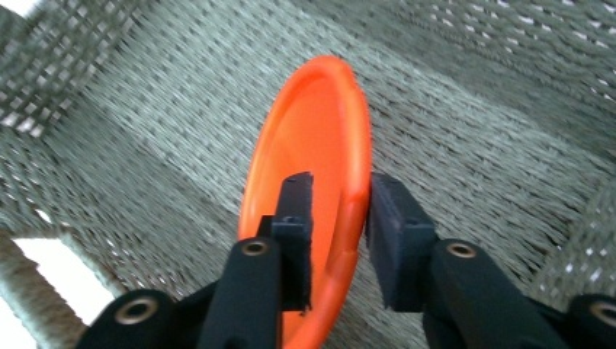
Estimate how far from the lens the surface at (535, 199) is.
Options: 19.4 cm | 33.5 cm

19.4 cm

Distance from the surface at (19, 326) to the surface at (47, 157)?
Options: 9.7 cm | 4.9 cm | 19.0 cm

19.0 cm

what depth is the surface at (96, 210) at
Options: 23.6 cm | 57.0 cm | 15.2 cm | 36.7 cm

23.6 cm

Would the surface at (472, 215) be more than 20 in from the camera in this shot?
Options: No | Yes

No

